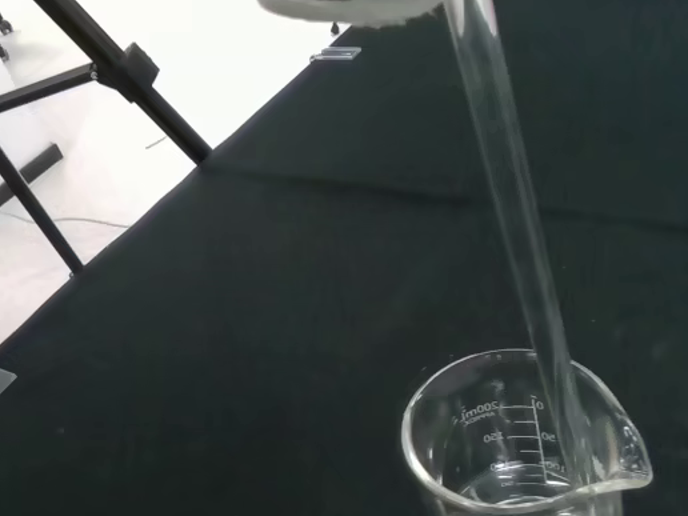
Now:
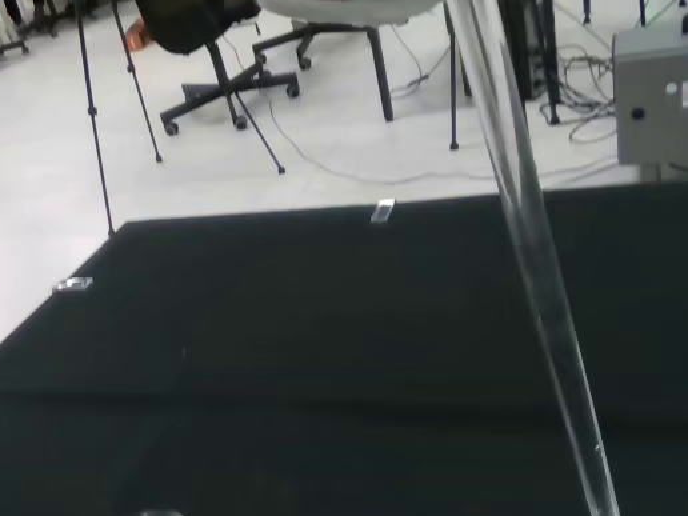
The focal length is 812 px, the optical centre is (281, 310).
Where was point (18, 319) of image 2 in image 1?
[230, 117]
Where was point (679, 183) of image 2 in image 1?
out of view
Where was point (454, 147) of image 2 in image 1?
out of view
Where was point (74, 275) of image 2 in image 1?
[335, 44]
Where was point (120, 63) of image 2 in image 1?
out of view
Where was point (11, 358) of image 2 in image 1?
[264, 134]
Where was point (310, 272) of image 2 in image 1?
[671, 52]
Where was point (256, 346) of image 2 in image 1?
[597, 143]
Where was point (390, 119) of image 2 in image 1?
out of view
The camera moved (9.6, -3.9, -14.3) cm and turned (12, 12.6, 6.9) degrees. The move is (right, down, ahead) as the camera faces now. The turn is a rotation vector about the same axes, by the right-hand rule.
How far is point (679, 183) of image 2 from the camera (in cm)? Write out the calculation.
Same point in image 1: out of view, so can't triangulate
Estimated depth ≈ 76.8 cm
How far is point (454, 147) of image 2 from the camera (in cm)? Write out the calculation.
Same point in image 1: out of view, so can't triangulate
Estimated depth ≈ 275.0 cm
